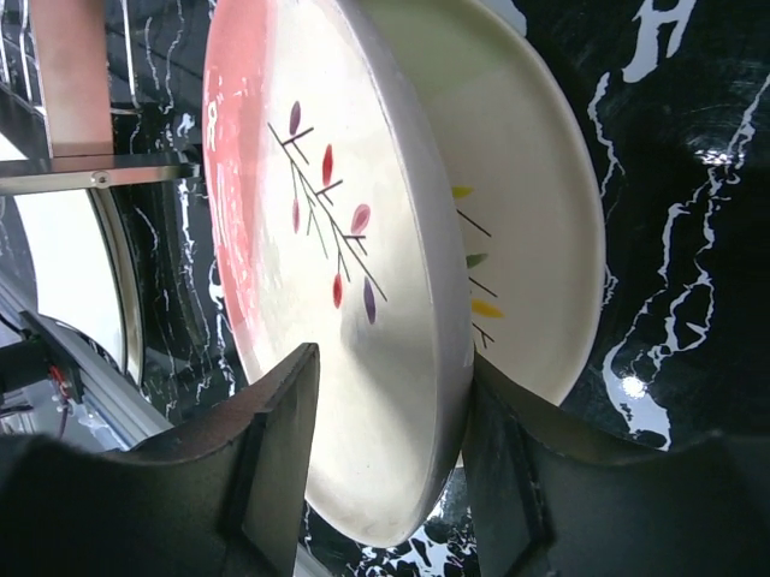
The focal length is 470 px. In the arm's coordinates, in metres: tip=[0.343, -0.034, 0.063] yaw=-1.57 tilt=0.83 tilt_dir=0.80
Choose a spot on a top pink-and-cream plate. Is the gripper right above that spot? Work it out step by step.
Top pink-and-cream plate: at (349, 180)
Where the gripper would land: (384, 354)
Gap right in the image ~ -0.015 m
Gap up in the image ~ 0.053 m
Image right, in the arm's axes = (cos(yaw), sin(yaw)) = (cos(-1.57), sin(-1.57)) = (0.001, -1.000)
Image up, in the arm's axes = (-sin(yaw), cos(yaw)) = (1.000, 0.001)
Move = gap right * image right + gap up * image up = -0.015 * (0.001, -1.000) + 0.053 * (1.000, 0.001) = (0.053, 0.015) m
Target = tip + move = (0.343, -0.034) + (0.053, 0.015) = (0.396, -0.019) m
Length of the move = sqrt(0.053**2 + 0.015**2) = 0.055 m
Lined up (within 0.02 m)? 0.055 >= 0.02, so no
